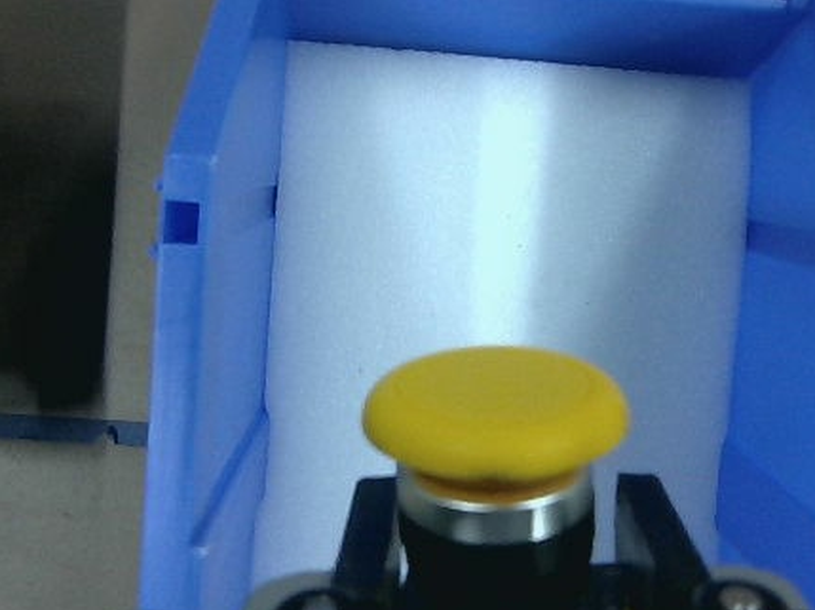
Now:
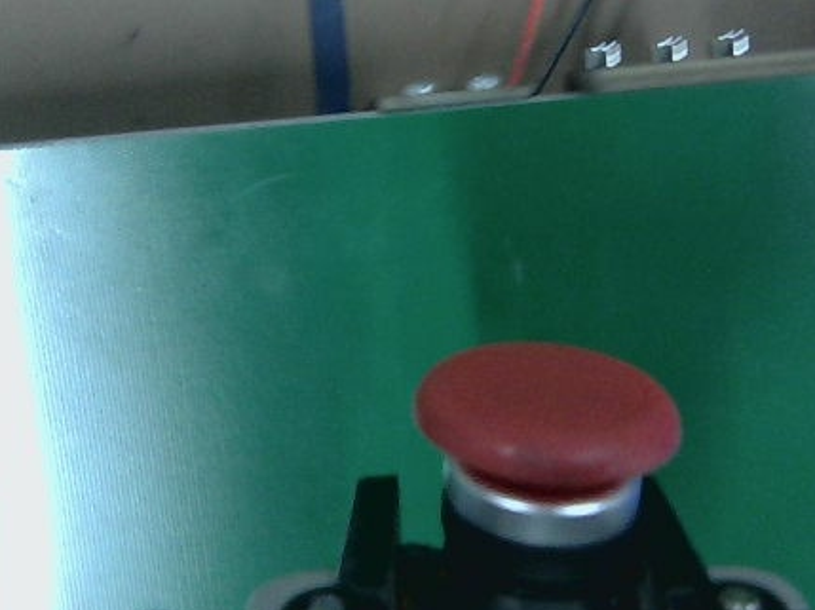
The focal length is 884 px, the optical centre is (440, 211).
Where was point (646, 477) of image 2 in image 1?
on the gripper
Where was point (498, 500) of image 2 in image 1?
moved
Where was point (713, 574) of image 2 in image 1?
on the gripper
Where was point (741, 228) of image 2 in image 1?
out of view
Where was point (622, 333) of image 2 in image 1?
out of view
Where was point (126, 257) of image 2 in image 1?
out of view
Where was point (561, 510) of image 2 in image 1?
moved
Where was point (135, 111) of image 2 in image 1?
out of view
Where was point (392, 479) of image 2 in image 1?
on the gripper
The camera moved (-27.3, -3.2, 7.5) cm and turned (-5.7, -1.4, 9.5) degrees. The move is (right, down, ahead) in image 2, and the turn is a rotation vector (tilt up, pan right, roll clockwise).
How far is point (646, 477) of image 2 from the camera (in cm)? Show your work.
In image 1: it moves with the camera, so can't triangulate
Depth by eye ≈ 15.2 cm
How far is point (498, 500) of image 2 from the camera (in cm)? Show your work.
In image 1: it moved, so can't triangulate
Depth by eye ≈ 13.1 cm
